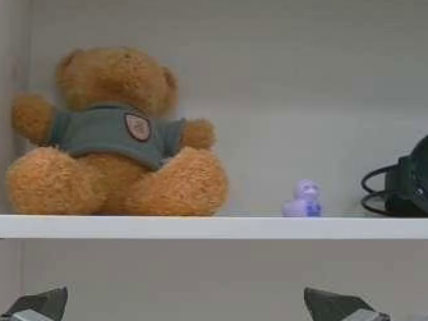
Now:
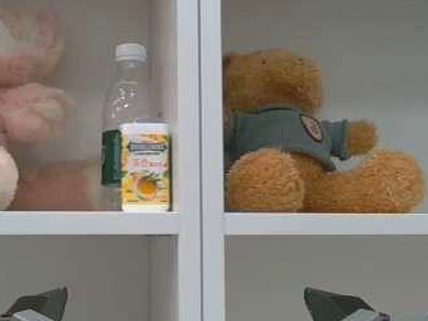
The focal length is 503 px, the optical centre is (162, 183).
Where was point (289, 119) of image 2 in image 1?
[111, 118]
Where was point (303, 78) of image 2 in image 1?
[128, 75]
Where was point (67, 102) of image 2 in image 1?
out of view
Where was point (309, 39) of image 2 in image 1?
[169, 35]
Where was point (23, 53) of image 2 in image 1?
out of view
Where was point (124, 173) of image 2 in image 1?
out of view
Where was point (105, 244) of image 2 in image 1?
out of view
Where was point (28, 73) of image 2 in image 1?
out of view
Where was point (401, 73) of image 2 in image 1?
[267, 71]
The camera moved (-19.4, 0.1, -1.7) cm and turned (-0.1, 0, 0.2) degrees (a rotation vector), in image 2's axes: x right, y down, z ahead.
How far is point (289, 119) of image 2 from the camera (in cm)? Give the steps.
Match in image 1: (111, 118)
Lens distortion: small
Without the rotation = (111, 118) rotated by (0.1, 0, -0.2) degrees = (111, 117)
Parallax in x = 111 - 289 = -178 px
Pixels from centre = 111 - 162 = -51 px
Depth = (focal length * move right - pixels from centre * move ahead) / parallax = (503 * (-19.4) - (-51) * (-1.7)) / (-178) = (-9758.2 - 86.7) / (-178) = -9844.9 / (-178) = 55.3 cm
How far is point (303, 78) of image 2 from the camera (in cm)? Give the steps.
Match in image 1: (128, 75)
Lens distortion: small
Without the rotation = (128, 75) rotated by (0.1, 0, -0.2) degrees = (128, 74)
Parallax in x = 128 - 303 = -175 px
Pixels from centre = 128 - 162 = -34 px
Depth = (focal length * move right - pixels from centre * move ahead) / parallax = (503 * (-19.4) - (-34) * (-1.7)) / (-175) = (-9758.2 - 57.8) / (-175) = -9816 / (-175) = 56.1 cm
